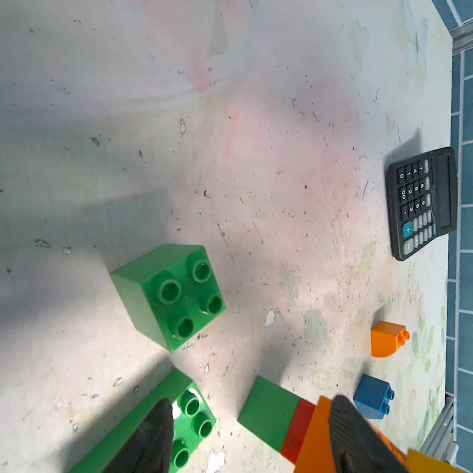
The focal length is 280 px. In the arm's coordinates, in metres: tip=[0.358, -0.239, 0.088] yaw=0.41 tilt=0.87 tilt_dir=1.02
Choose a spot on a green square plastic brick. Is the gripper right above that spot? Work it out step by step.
Green square plastic brick: at (166, 284)
Spot straight below the gripper: (154, 343)
Error right in the image ~ -0.013 m, ignoring height (the point only appears right of the landing spot because of the viewpoint)
Error up in the image ~ 0.034 m
Image right, in the arm's axes = (cos(yaw), sin(yaw)) = (cos(0.41), sin(0.41)) = (0.917, 0.399)
Image up, in the arm's axes = (-sin(yaw), cos(yaw)) = (-0.399, 0.917)
Move = error right * image right + error up * image up = -0.013 * (0.917, 0.399) + 0.034 * (-0.399, 0.917) = (-0.025, 0.026) m
Target = tip + move = (0.358, -0.239) + (-0.025, 0.026) = (0.333, -0.213) m
Length of the move = sqrt((-0.025)**2 + 0.026**2) = 0.036 m
Lined up (within 0.02 m)? 0.036 >= 0.02, so no
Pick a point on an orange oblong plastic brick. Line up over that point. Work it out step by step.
Orange oblong plastic brick: at (389, 334)
Spot straight below the gripper: (154, 343)
Error right in the image ~ 0.264 m
Error up in the image ~ -0.049 m, ignoring height (the point only appears above the landing spot because of the viewpoint)
Image right, in the arm's axes = (cos(yaw), sin(yaw)) = (cos(0.41), sin(0.41)) = (0.917, 0.399)
Image up, in the arm's axes = (-sin(yaw), cos(yaw)) = (-0.399, 0.917)
Move = error right * image right + error up * image up = 0.264 * (0.917, 0.399) + (-0.049) * (-0.399, 0.917) = (0.262, 0.060) m
Target = tip + move = (0.358, -0.239) + (0.262, 0.060) = (0.620, -0.179) m
Length of the move = sqrt(0.262**2 + 0.060**2) = 0.269 m
Lined up already (within 0.02 m)? 0.269 >= 0.02, so no
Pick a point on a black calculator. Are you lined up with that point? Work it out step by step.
Black calculator: at (422, 178)
Spot straight below the gripper: (154, 343)
Error right in the image ~ 0.355 m
Error up in the image ~ 0.128 m
Image right, in the arm's axes = (cos(yaw), sin(yaw)) = (cos(0.41), sin(0.41)) = (0.917, 0.399)
Image up, in the arm's axes = (-sin(yaw), cos(yaw)) = (-0.399, 0.917)
Move = error right * image right + error up * image up = 0.355 * (0.917, 0.399) + 0.128 * (-0.399, 0.917) = (0.274, 0.259) m
Target = tip + move = (0.358, -0.239) + (0.274, 0.259) = (0.632, 0.020) m
Length of the move = sqrt(0.274**2 + 0.259**2) = 0.377 m
Lined up (within 0.02 m)? 0.377 >= 0.02, so no
